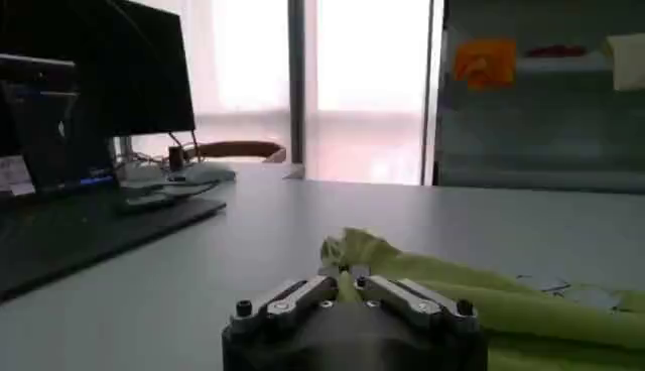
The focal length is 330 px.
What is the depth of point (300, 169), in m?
0.86
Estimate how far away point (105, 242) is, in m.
0.36
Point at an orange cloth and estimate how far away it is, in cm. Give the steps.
Location: (485, 60)
Edges: (455, 64), (515, 64)
Span in the image = 515 - 455 = 60 px
Physical span: about 18.2 cm
Distance from the camera = focal length * physical span / span in the image = 330 * 18.2 / 60 = 100.1 cm
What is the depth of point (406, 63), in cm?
166.1
